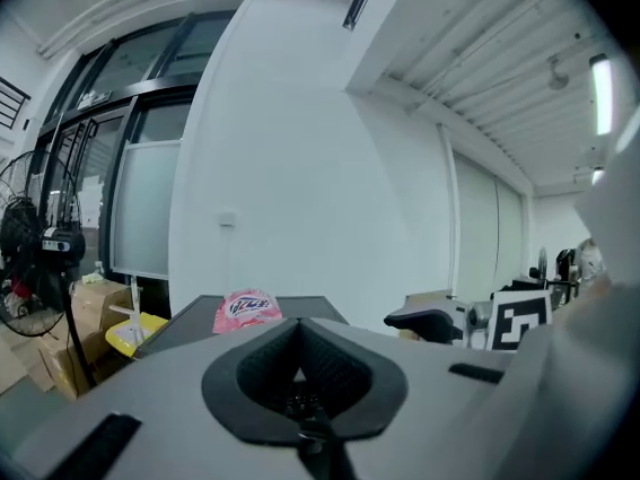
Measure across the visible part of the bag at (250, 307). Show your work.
True size ≈ 21.6 cm
Edge pixels: (214, 316), (276, 301)
Size in pixels = √((276 - 214)² + (316 - 301)²) = 64 px
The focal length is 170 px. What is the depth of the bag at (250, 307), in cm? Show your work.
Depth = focal length · true size / size in pixels = 170 · 21.6 / 64 = 57.4 cm
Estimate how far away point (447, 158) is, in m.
1.32
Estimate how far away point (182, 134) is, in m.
1.26
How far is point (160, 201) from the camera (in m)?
1.20
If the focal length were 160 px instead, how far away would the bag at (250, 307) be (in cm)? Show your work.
Depth = focal length · true size / size in pixels = 160 · 21.6 / 64 = 54.0 cm
